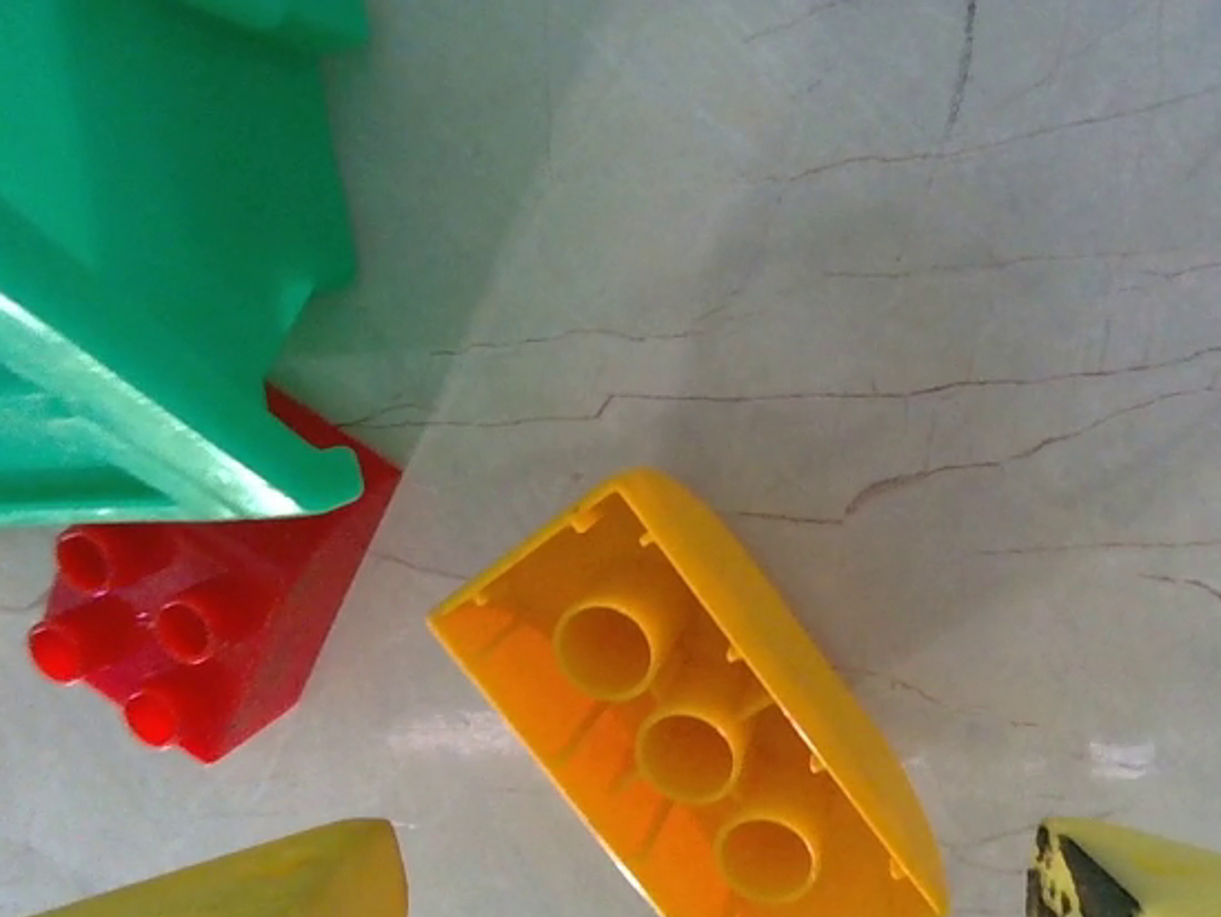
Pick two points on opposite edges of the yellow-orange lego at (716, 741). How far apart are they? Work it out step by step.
True size ≈ 3.5 cm
Opposite edges: (599, 836), (822, 657)
Apparent size = sqrt((822 - 599)^2 + (836 - 657)^2) = 286 px
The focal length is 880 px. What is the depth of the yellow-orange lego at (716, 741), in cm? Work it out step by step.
Depth = focal length * true size / apparent size = 880 * 3.5 / 286 = 10.8 cm
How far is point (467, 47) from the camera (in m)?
0.11
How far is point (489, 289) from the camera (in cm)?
11.4
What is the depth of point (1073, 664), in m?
0.11
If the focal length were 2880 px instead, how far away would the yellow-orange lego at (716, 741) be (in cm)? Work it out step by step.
Depth = focal length * true size / apparent size = 2880 * 3.5 / 286 = 35.2 cm
